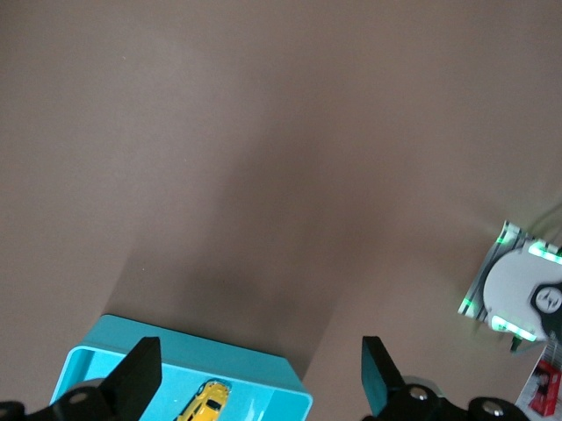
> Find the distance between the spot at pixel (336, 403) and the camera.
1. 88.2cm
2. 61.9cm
2.
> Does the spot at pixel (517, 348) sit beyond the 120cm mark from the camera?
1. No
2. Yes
1.
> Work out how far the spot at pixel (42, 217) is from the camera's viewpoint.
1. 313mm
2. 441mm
2.
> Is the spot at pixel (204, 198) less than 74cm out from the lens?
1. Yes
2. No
1.
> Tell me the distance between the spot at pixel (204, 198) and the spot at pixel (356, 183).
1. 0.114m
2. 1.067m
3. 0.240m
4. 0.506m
3.
